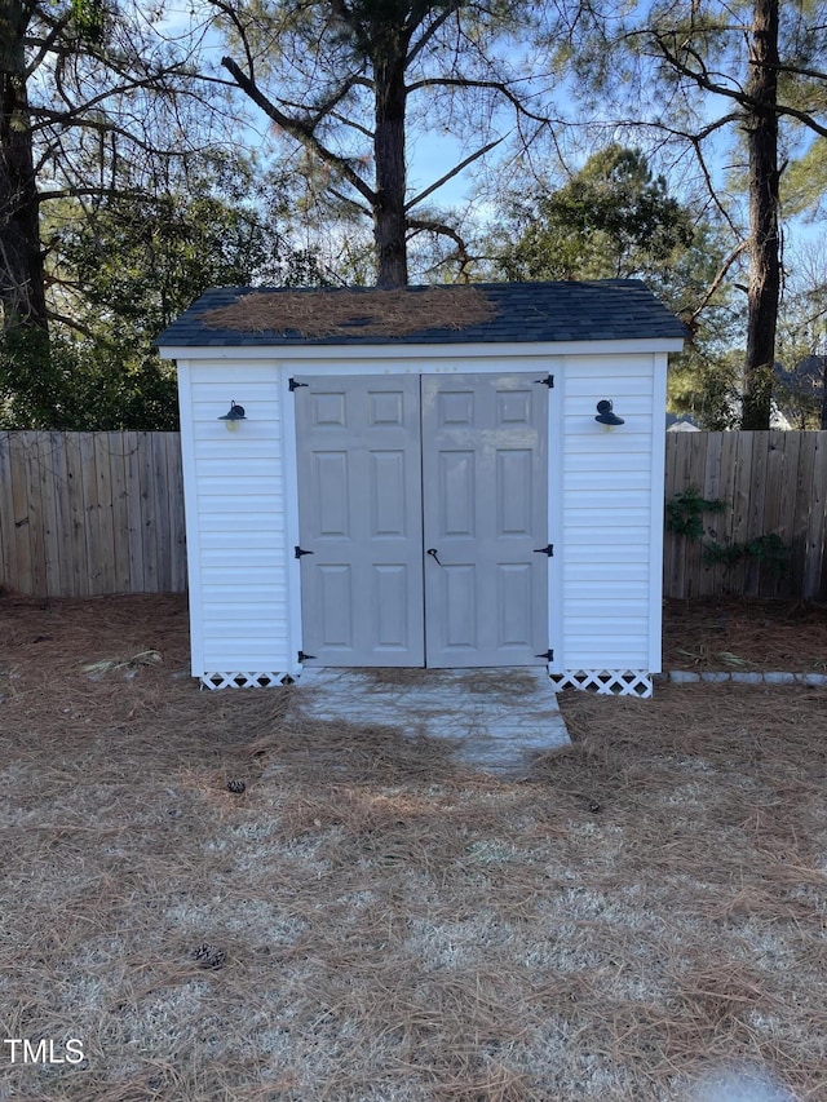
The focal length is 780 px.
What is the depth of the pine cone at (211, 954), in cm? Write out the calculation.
Endpoints: (191, 956), (226, 956)
Real size ≈ 11.7 cm
Size in the image = 226 - 191 = 35 px
Distance = focal length × real size / size in the image = 780 × 11.7 / 35 = 260.7 cm
